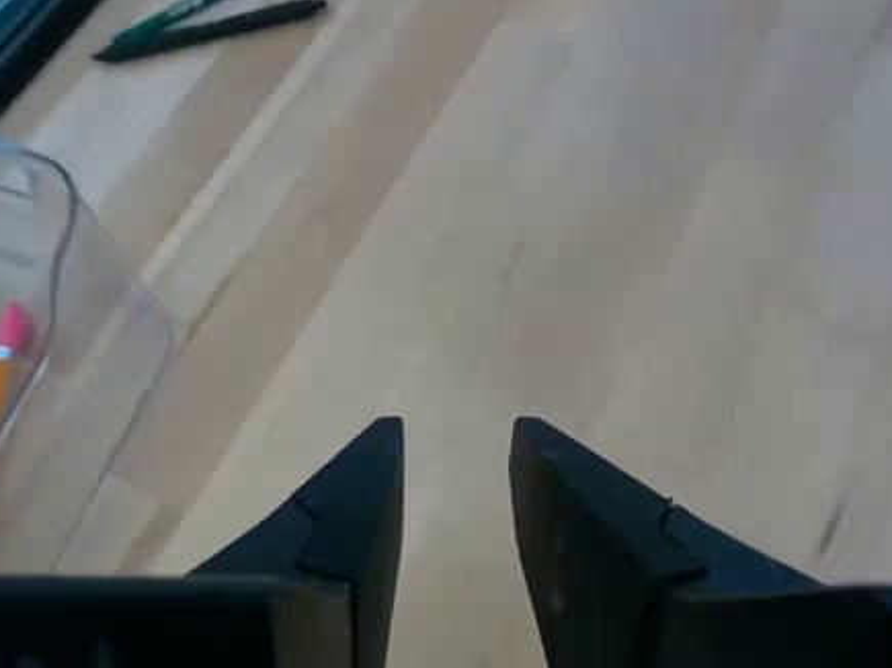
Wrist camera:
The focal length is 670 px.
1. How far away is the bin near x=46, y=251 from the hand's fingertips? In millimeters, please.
325 millimeters.
